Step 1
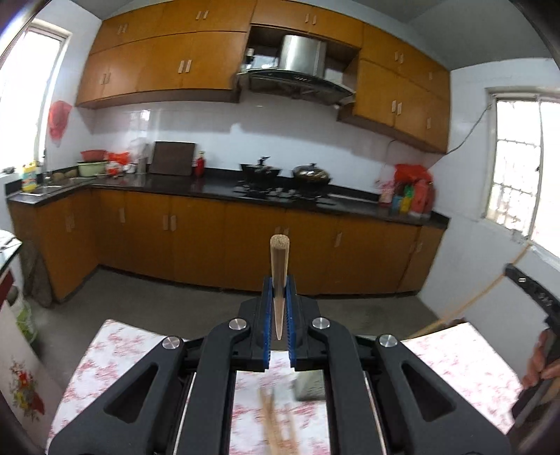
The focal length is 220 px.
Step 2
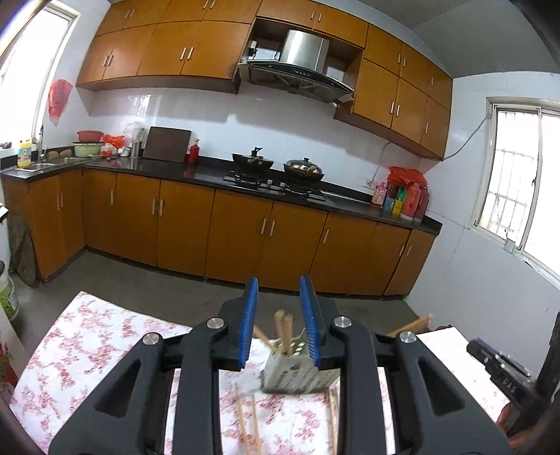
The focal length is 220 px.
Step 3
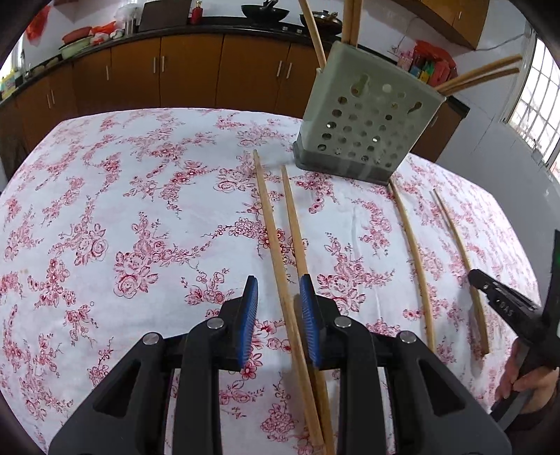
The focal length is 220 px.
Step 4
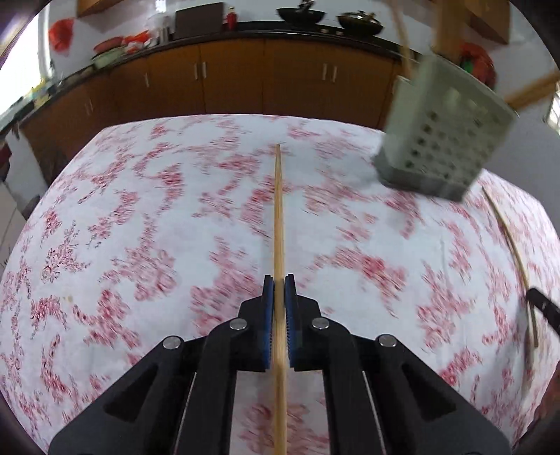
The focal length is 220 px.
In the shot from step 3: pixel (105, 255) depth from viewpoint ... 12 cm
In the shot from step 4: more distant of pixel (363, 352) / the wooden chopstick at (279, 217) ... the wooden chopstick at (279, 217)
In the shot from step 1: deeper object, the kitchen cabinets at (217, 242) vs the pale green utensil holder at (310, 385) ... the kitchen cabinets
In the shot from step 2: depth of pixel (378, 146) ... 186 cm
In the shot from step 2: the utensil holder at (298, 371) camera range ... 28 cm
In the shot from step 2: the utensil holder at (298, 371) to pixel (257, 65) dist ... 158 cm
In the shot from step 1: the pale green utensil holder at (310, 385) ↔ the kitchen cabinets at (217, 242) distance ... 121 cm
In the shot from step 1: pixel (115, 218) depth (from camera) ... 125 cm
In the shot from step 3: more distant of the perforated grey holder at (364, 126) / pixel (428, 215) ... pixel (428, 215)
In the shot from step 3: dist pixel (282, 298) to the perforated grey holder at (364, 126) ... 18 cm
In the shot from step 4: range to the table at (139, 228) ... 15 cm
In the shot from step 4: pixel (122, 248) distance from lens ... 14 cm
